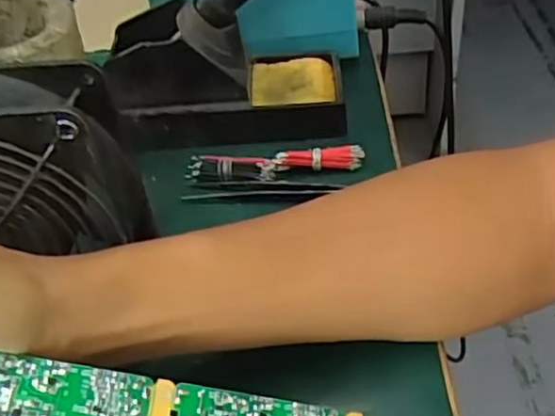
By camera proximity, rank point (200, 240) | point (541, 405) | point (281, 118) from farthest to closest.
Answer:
point (541, 405), point (281, 118), point (200, 240)

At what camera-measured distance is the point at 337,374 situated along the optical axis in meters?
0.29

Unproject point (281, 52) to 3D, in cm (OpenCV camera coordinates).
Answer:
(0.4, -11.0, 47.0)

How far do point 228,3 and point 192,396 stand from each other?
25.7 cm

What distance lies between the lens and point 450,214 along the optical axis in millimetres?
277

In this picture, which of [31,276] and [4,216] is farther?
[4,216]

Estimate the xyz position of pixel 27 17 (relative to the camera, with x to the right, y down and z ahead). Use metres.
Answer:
(-0.157, -0.119, 0.433)

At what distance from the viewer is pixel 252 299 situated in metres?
0.26

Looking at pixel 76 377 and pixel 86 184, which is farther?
pixel 86 184

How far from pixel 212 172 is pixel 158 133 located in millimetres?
55

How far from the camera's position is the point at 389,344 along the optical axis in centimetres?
29.0

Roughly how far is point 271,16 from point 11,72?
0.736 feet

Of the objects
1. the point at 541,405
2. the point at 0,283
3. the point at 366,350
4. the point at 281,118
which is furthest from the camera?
the point at 541,405

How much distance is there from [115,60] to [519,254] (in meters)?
0.26

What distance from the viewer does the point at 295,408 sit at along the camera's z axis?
0.740ft

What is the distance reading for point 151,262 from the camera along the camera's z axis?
24.7 cm

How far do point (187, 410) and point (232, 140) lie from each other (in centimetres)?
24.4

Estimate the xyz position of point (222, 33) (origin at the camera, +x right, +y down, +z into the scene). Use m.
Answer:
(-0.032, -0.105, 0.406)

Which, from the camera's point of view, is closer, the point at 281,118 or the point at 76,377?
the point at 76,377

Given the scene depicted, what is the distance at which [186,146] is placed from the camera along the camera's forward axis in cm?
43.1

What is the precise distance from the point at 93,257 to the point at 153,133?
0.20 m

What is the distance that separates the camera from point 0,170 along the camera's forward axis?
26.1cm

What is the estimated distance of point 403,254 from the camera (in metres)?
0.27
